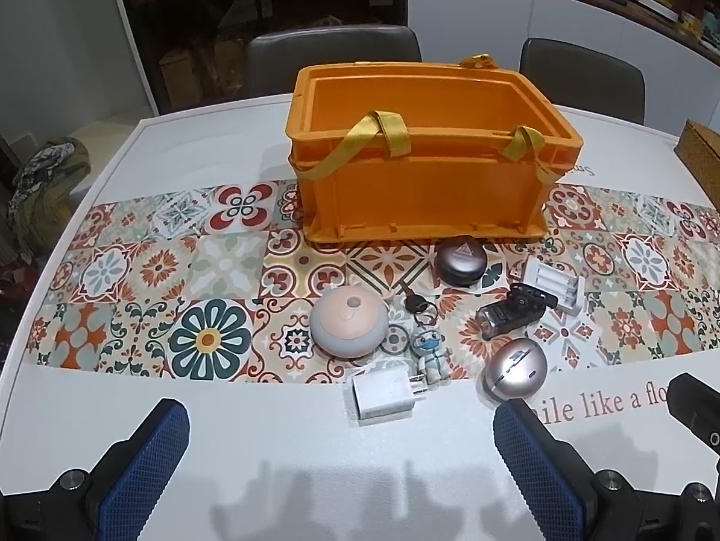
[request] Please work out how wide the white charger is. Roughly is fine. Reply in plain English.
[reply] I'd put it at 38 mm.
[request] Estimate depth: the white charger. Roughly is fine. Reply in plain English.
[reply] Estimated at 295 mm.
